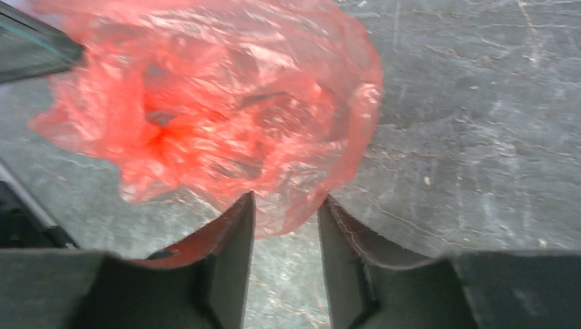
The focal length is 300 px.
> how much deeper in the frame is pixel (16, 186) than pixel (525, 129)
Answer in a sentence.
Seen from the camera, pixel (16, 186) lies further off than pixel (525, 129) by about 8.5 in.
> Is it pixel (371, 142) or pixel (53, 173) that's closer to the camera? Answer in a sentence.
Between pixel (371, 142) and pixel (53, 173), the one more in the foreground is pixel (371, 142).
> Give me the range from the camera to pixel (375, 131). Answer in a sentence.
From the viewpoint of this photo, pixel (375, 131) is 9.0 in away.
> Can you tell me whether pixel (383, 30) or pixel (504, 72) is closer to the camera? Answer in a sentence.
Between pixel (383, 30) and pixel (504, 72), the one more in the foreground is pixel (504, 72).
